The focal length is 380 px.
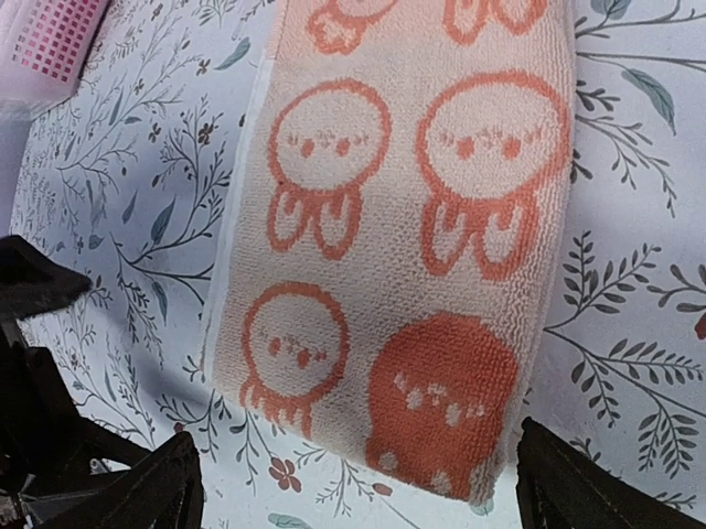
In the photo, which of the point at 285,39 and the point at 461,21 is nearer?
the point at 461,21

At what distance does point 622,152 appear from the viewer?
9.7cm

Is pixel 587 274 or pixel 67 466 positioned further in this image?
pixel 67 466

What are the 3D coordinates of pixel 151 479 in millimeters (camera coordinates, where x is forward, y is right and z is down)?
(68, -47, 50)

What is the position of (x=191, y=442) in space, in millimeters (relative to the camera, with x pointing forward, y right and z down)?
(91, -46, 51)

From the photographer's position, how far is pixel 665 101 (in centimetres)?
8.9

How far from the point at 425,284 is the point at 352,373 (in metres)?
0.037

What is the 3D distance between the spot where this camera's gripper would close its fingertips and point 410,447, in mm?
17

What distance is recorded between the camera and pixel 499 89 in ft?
0.335

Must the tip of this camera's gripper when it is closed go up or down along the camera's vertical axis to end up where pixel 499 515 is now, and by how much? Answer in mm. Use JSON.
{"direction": "down", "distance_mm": 39}

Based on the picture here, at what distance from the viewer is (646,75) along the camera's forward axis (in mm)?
91

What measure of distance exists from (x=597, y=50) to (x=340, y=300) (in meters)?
0.130

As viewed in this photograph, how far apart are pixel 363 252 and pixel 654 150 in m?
0.105

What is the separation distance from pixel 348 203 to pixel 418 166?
0.027m

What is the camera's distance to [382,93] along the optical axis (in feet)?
0.401

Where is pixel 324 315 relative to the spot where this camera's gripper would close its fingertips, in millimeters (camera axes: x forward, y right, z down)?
(35, -12, -34)

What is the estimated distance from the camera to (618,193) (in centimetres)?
9.8

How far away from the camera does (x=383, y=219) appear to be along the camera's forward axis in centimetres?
12.0

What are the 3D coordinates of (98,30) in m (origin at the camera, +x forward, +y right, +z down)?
(0.312, -0.301, -0.272)

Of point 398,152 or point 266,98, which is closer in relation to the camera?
point 398,152

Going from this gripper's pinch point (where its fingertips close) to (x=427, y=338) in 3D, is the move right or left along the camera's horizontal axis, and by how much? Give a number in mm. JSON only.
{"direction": "right", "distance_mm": 20}

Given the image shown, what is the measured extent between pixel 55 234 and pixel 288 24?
0.325 meters

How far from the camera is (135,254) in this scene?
212 millimetres

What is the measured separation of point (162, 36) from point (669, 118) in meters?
0.312

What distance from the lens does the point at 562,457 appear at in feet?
0.232
